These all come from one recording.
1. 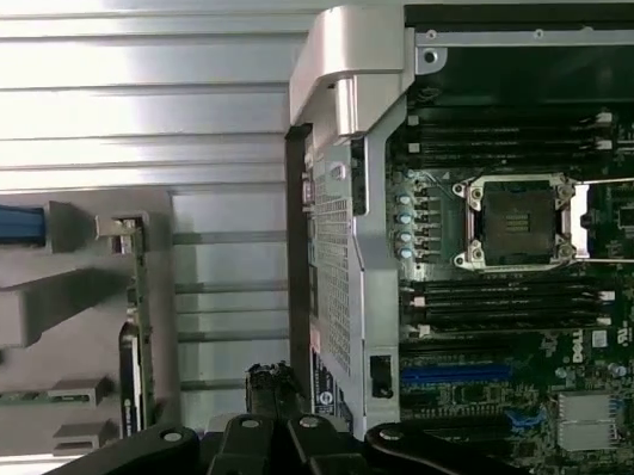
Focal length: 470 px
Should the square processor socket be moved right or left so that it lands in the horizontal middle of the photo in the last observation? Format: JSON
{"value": "left"}
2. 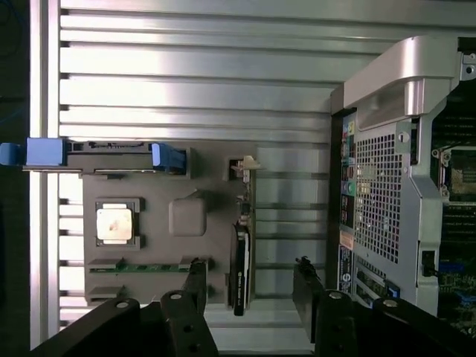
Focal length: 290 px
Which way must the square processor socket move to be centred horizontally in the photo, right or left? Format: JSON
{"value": "right"}
